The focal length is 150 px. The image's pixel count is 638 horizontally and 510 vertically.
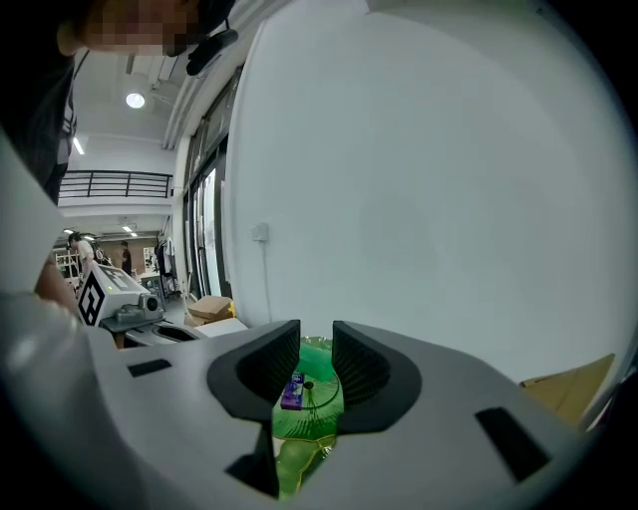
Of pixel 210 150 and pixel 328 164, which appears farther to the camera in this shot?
pixel 210 150

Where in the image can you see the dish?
(319, 408)

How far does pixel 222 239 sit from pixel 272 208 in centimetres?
147.1

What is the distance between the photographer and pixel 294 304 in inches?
24.63

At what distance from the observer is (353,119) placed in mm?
412

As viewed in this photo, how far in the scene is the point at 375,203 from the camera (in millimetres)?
410

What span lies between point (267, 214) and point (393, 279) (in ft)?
1.913

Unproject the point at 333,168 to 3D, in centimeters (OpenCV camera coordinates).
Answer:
(6.2, -27.0, 47.5)

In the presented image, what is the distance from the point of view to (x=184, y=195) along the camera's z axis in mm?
3095

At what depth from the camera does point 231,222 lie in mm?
869

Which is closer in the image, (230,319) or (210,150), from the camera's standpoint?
(230,319)

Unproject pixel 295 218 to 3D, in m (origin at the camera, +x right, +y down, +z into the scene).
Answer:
(-0.077, -0.118, 0.585)

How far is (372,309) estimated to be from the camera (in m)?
0.435

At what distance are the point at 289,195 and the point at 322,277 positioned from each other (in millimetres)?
352

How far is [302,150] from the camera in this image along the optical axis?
0.541 metres

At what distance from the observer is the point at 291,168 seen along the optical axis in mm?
580

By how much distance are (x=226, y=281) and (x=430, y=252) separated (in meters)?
2.083

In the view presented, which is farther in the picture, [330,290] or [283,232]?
[283,232]
